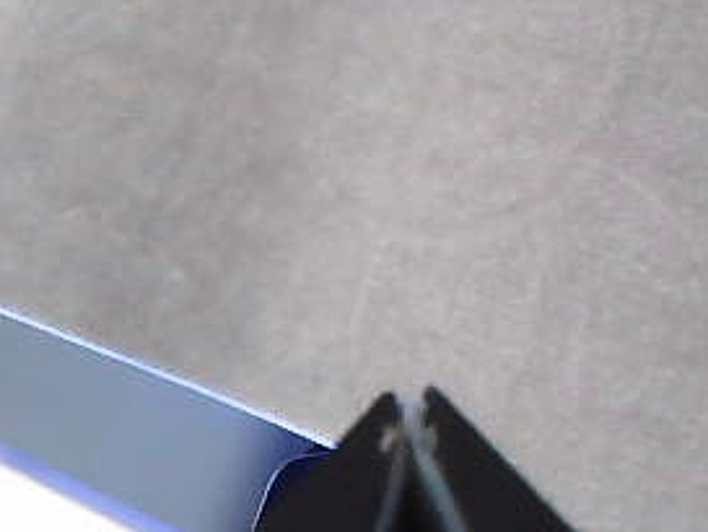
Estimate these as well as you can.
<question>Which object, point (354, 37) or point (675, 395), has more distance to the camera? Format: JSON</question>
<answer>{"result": "point (354, 37)"}</answer>
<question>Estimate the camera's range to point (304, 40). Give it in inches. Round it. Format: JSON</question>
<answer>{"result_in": 16}</answer>
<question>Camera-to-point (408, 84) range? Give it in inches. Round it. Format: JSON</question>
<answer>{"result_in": 15}</answer>
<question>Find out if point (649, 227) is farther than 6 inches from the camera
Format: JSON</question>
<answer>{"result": true}</answer>
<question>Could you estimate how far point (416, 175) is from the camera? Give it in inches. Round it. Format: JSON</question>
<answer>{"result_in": 15}</answer>
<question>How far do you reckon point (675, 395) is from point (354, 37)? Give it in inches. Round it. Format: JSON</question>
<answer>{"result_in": 6}</answer>
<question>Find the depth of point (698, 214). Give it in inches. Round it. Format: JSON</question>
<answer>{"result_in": 14}</answer>
